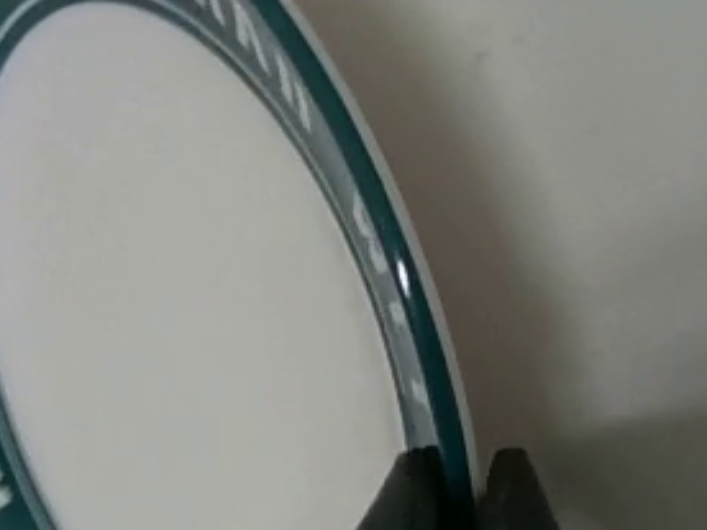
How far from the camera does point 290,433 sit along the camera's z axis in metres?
0.183

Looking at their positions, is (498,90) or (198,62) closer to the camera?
(498,90)

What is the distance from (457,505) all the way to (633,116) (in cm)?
5.2

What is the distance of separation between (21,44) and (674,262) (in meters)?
0.144

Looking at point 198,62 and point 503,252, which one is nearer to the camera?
point 503,252

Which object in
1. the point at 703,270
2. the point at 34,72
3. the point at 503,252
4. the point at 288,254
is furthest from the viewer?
the point at 34,72

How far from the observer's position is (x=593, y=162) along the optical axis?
12.9 cm

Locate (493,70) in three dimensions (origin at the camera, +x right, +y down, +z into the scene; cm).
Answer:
(1.9, -2.6, 13.8)

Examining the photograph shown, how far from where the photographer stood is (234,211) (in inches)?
7.09

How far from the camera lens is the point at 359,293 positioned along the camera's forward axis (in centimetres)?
16.1

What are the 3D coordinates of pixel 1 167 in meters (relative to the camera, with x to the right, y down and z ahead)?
(-0.075, -0.020, 0.234)

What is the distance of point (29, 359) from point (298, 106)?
0.414ft

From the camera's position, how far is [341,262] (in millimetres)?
163

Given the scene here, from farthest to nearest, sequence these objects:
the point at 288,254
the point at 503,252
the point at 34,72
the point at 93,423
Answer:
the point at 93,423
the point at 34,72
the point at 288,254
the point at 503,252

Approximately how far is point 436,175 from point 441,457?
4.2cm

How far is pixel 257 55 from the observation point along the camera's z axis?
0.156 m

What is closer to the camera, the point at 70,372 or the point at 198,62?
the point at 198,62

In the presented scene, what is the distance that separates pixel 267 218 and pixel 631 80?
7.2cm

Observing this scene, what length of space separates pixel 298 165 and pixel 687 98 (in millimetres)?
67

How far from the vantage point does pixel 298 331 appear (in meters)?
0.175

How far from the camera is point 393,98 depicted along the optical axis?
0.153m

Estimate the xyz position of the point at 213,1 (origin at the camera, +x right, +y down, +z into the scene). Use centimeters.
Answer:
(-2.0, -3.9, 16.0)

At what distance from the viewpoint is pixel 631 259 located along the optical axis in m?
0.128
